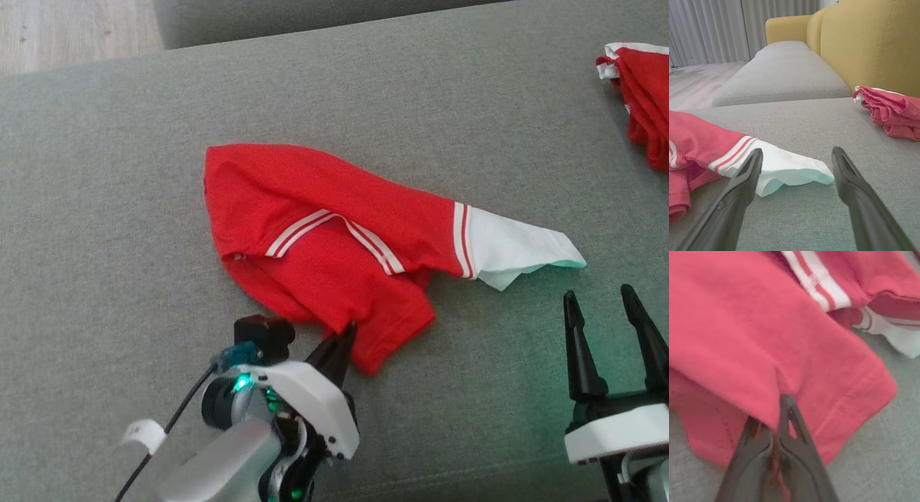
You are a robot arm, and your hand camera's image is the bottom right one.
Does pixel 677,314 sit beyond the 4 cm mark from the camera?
Yes

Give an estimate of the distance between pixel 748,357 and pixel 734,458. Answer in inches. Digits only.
1.5

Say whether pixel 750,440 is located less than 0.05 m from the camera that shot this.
No

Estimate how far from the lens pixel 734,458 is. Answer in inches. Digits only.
2.9

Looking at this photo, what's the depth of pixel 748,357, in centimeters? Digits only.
9.7

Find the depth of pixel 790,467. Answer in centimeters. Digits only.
7.4

